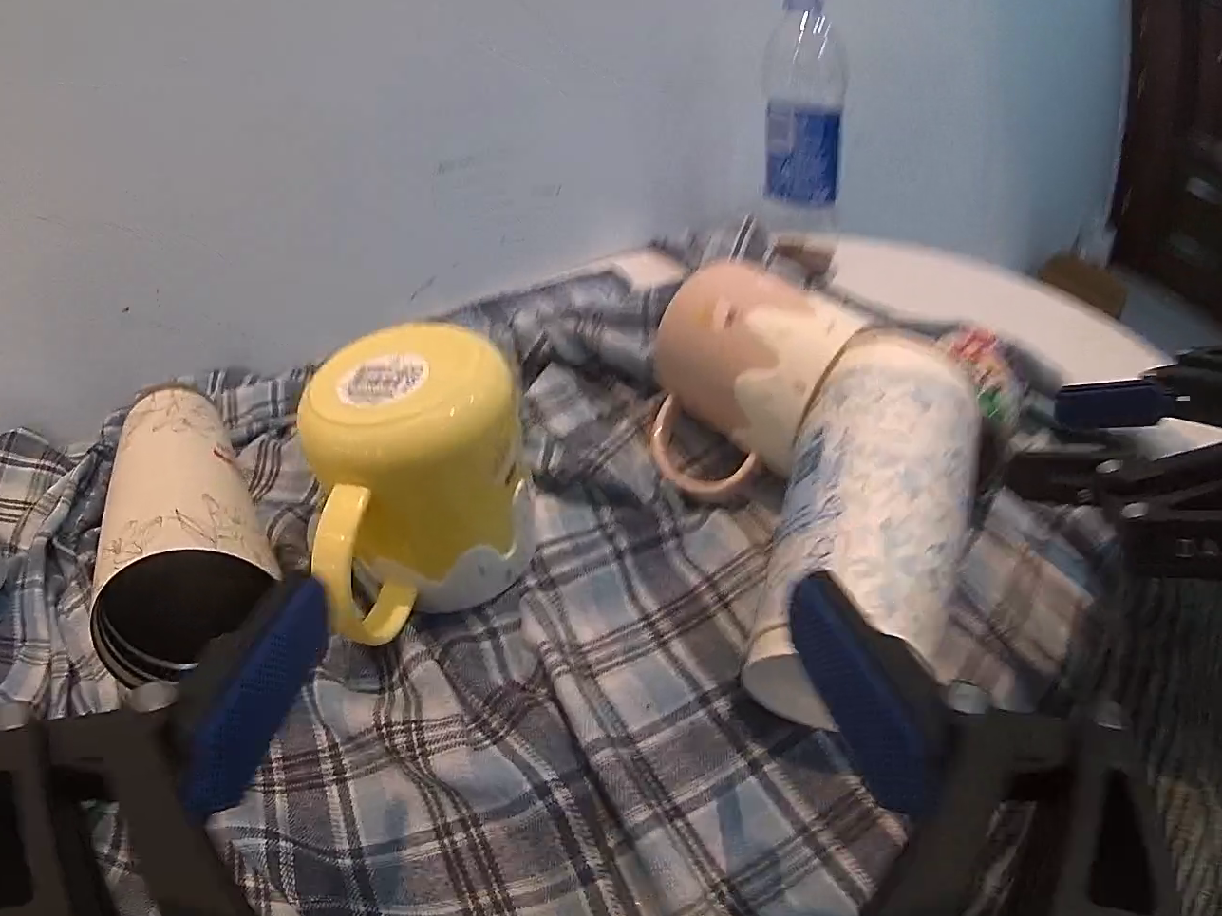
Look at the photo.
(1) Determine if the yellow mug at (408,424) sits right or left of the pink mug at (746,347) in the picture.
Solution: left
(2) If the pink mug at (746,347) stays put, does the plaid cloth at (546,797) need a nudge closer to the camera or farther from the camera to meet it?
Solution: farther
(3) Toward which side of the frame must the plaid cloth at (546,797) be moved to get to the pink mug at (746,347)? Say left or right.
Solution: right
